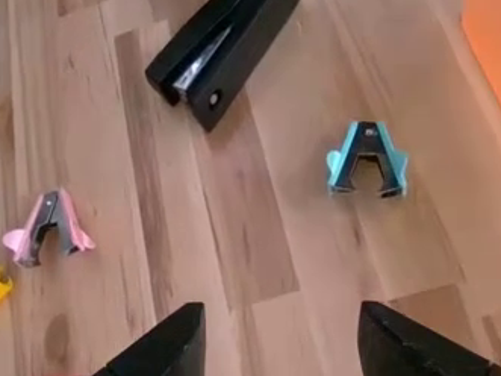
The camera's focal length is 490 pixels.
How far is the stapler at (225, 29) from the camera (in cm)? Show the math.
True size ≈ 5.3 cm
Opposite edges: (199, 10), (263, 56)
Apparent size = √((263 − 199)² + (56 − 10)²) = 79 px
Depth = focal length × true size ÷ apparent size = 490 × 5.3 ÷ 79 = 32.9 cm
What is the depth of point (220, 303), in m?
0.29
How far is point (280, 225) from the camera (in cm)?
29.9
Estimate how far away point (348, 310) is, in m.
0.27
